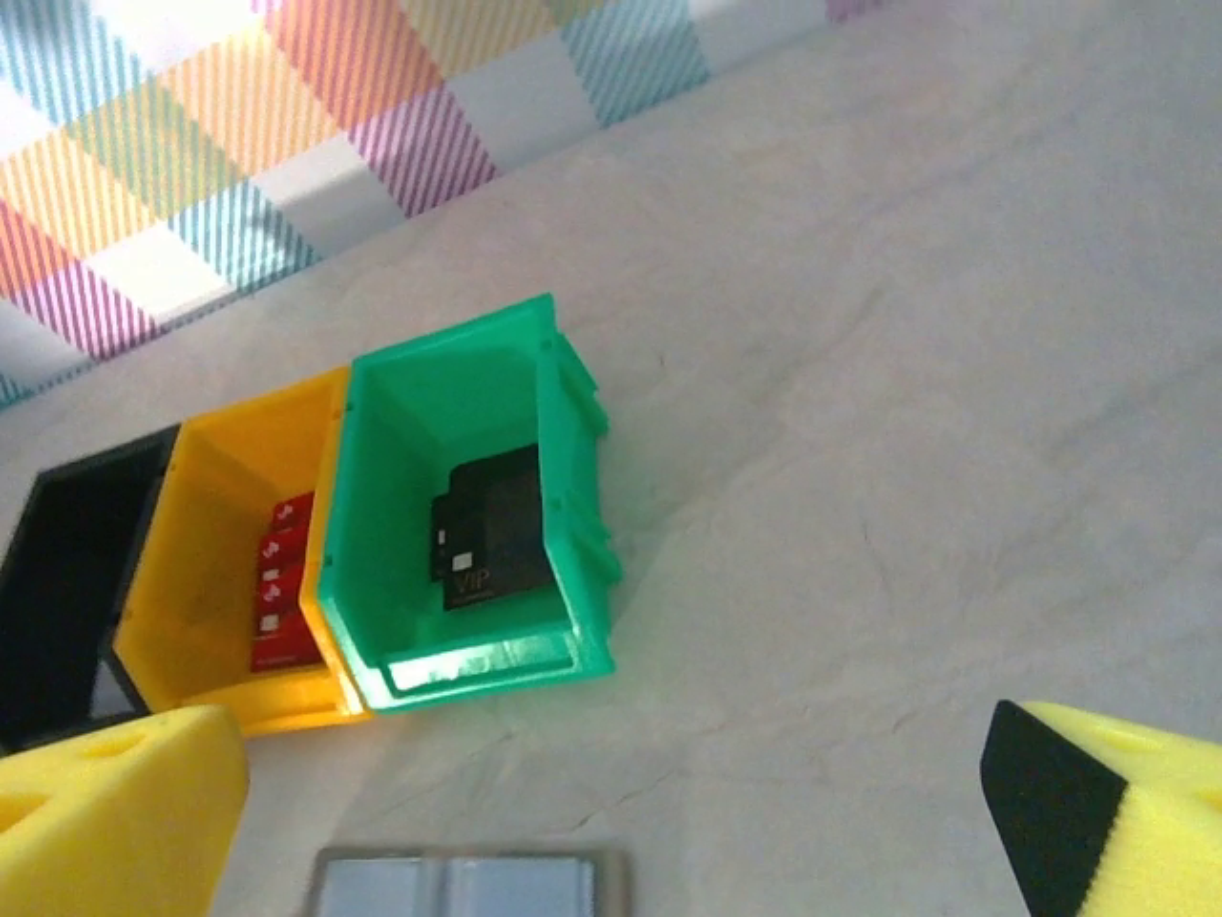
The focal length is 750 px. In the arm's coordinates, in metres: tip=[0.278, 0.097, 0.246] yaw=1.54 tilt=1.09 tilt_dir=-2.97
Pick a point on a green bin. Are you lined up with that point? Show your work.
Green bin: pixel (583, 518)
Going straight down, the gripper lands at: (836, 887)
Error right in the picture ≈ -0.076 m
Error up in the picture ≈ 0.138 m
Picture right, in the arm's axes = (cos(yaw), sin(yaw)) = (cos(1.54), sin(1.54)) = (0.031, 1.000)
Picture up, in the arm's axes = (-sin(yaw), cos(yaw)) = (-1.000, 0.031)
Move = error right * picture right + error up * picture up = -0.076 * (0.031, 1.000) + 0.138 * (-1.000, 0.031) = (-0.140, -0.072) m
Target = tip + move = (0.278, 0.097) + (-0.140, -0.072) = (0.138, 0.025) m
Length of the move = sqrt((-0.140)^2 + (-0.072)^2) = 0.157 m
Lined up (within 0.02 m)? 0.157 >= 0.02, so no
